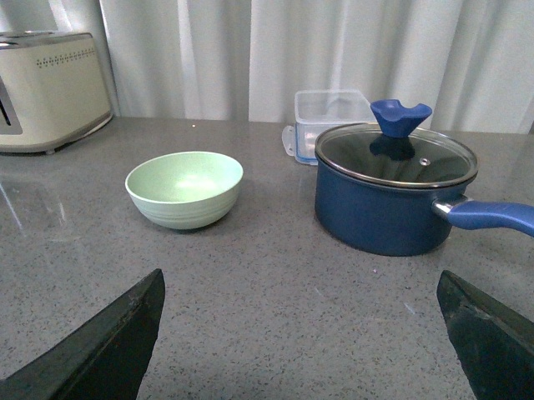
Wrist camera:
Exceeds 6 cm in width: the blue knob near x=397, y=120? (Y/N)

N

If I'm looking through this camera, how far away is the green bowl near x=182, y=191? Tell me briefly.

44.0 cm, roughly.

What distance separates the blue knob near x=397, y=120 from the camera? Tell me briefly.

32.7 cm or so.

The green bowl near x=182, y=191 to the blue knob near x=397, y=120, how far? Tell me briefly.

Around 27.5 cm, point to point.

